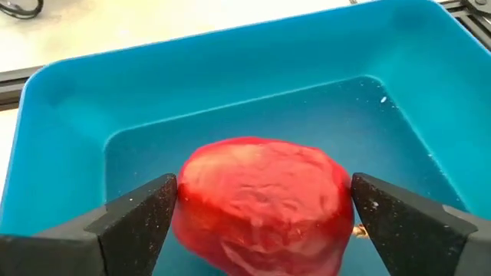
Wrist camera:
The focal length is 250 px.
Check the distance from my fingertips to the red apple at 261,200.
0.016 metres.
